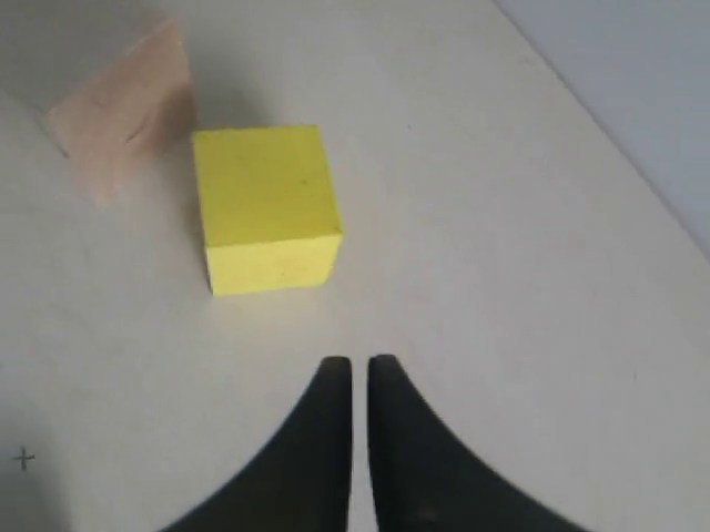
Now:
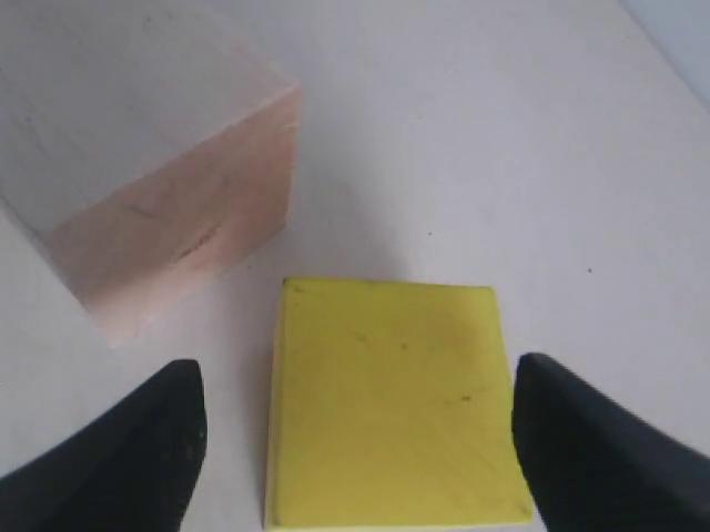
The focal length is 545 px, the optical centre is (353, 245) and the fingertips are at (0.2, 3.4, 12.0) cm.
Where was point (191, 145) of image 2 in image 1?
[119, 57]
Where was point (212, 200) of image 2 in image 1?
[140, 97]
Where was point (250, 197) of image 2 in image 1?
[164, 97]
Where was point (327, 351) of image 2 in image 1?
[220, 163]
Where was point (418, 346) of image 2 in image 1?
[273, 158]
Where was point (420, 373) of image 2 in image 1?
[275, 171]
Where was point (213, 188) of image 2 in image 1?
[138, 89]
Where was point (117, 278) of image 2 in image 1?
[92, 149]
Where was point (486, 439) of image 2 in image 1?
[314, 199]
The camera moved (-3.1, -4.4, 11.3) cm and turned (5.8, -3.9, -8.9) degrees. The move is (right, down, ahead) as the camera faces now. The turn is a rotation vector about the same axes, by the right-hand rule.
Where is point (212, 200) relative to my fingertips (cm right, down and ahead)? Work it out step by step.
Same point in image 1: (140, 97)
Lens distortion: small
Without the rotation = (140, 97) rotated by (-5.8, 3.9, 8.9) degrees = (206, 131)
Shift in y = 131 − 200 = -69 px
Pixels from centre = 131 − 245 = -114 px
Depth = (focal length × move down − pixels from centre × move ahead) / shift = (545 × (-4.4) − (-114) × 11.3) / (-69) = (-2398 − (-1288.2)) / (-69) = -1109.8 / (-69) = 16.1 cm
Right of the camera = (x − centre x) × depth / focal length = (212 − 353) × 16.1 / 545 = -4.2 cm
Down from the camera = (y − centre y) × depth / focal length = (200 − 245) × 16.1 / 545 = -1.3 cm
Offset = (right, down, depth) − fingertips = (-4.2, -1.3, 16.1) − (0.2, 3.4, 12.0) = (-4.4, -4.7, 4.1) cm
Between the fingers? no
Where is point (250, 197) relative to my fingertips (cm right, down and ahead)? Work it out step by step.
Same point in image 1: (164, 97)
Lens distortion: small
Without the rotation = (164, 97) rotated by (-5.8, 3.9, 8.9) degrees = (228, 134)
Shift in y = 134 − 197 = -63 px
Pixels from centre = 134 − 245 = -111 px
Depth = (focal length × move down − pixels from centre × move ahead) / shift = (545 × (-4.4) − (-111) × 11.3) / (-63) = (-2398 − (-1254.3)) / (-63) = -1143.7 / (-63) = 18.2 cm
Right of the camera = (x − centre x) × depth / focal length = (250 − 353) × 18.2 / 545 = -3.4 cm
Down from the camera = (y − centre y) × depth / focal length = (197 − 245) × 18.2 / 545 = -1.6 cm
Offset = (right, down, depth) − fingertips = (-3.4, -1.6, 18.2) − (0.2, 3.4, 12.0) = (-3.6, -5.0, 6.2) cm
Between the fingers? no
